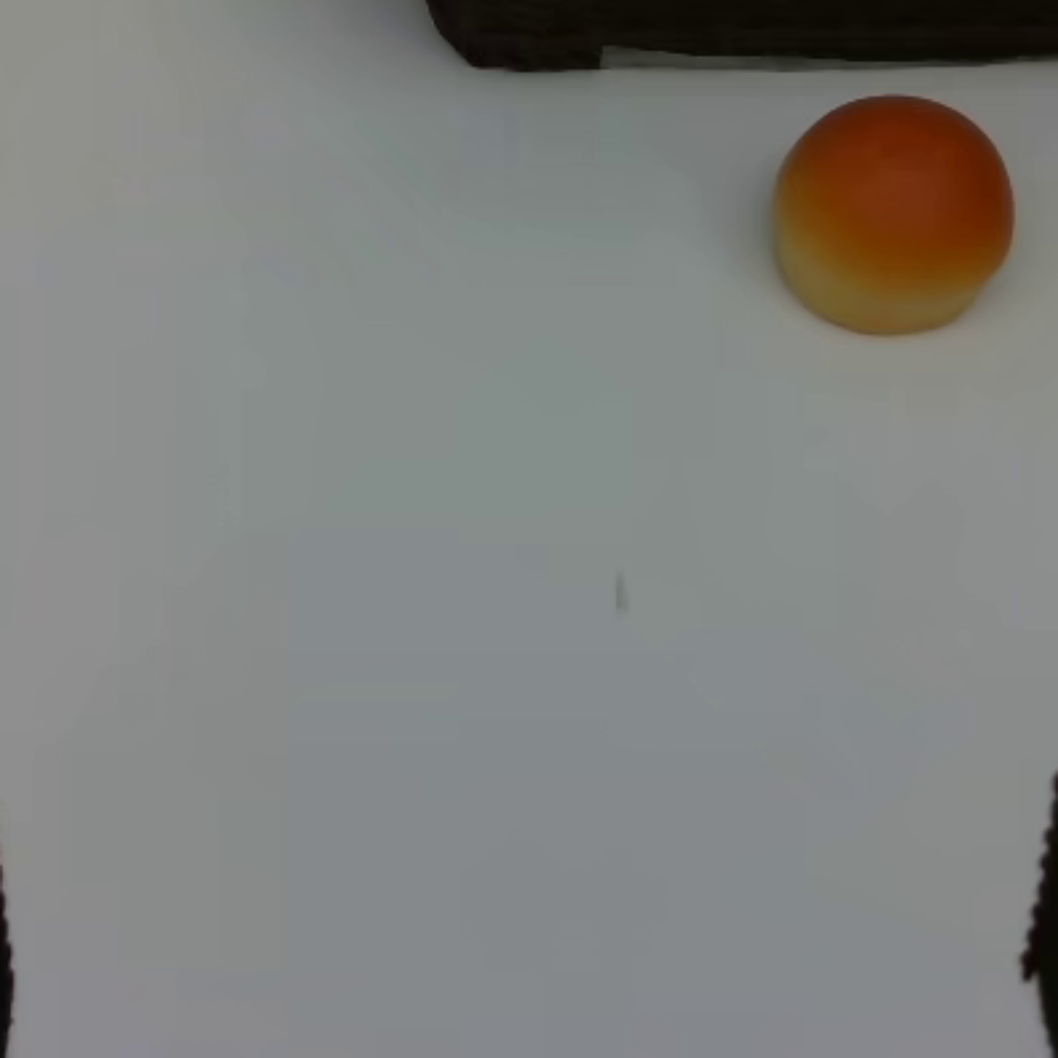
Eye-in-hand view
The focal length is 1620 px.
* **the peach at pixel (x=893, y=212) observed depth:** 0.44 m
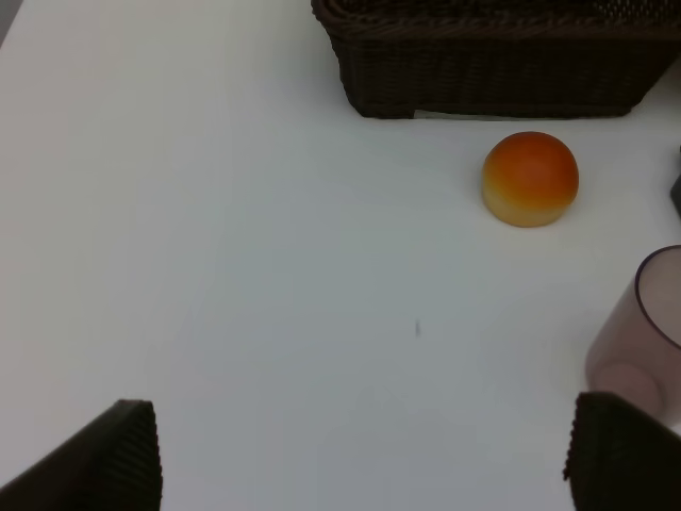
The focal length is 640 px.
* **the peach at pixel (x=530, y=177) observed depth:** 0.44 m
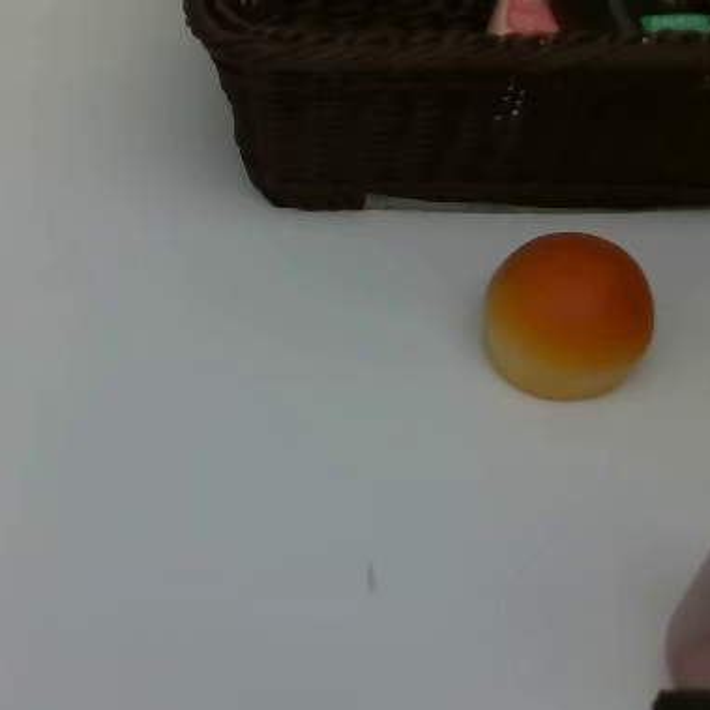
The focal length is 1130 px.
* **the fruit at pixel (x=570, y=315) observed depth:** 0.44 m
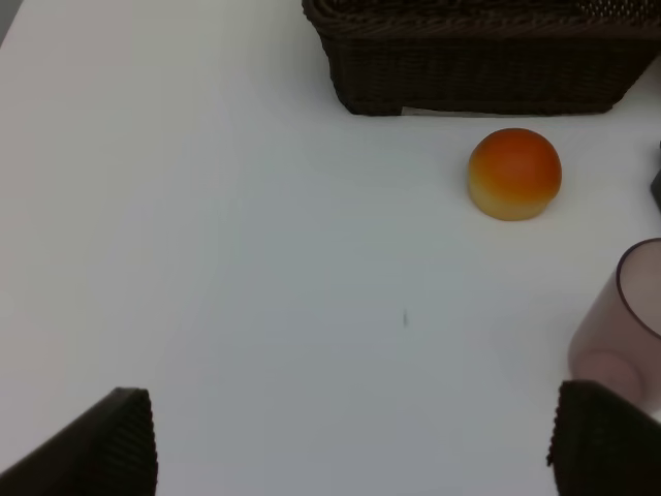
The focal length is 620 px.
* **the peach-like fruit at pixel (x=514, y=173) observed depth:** 0.44 m
